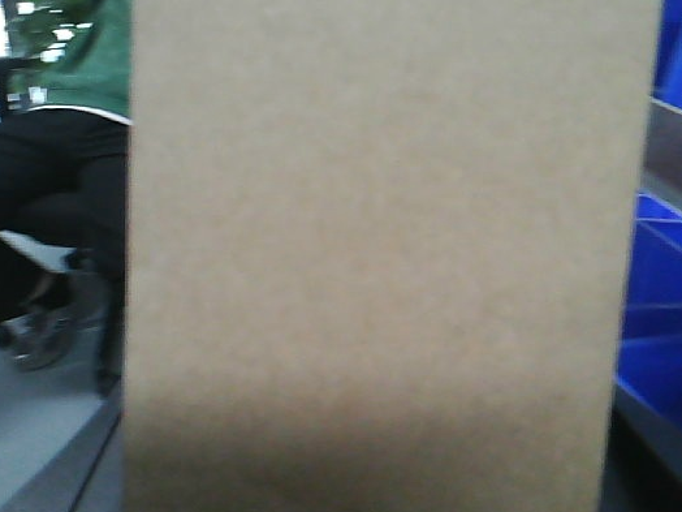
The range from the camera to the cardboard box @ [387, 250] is 0.070 m.
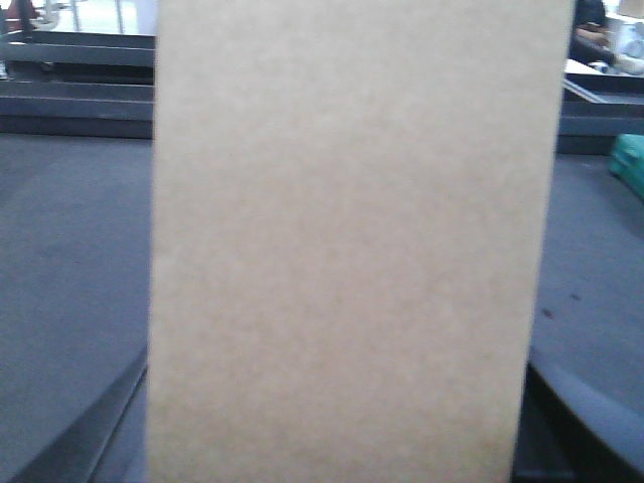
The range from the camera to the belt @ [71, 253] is 0.631 m.
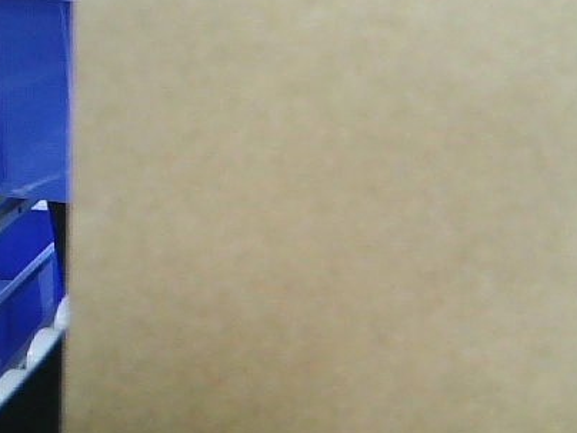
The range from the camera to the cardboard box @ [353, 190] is 0.069 m.
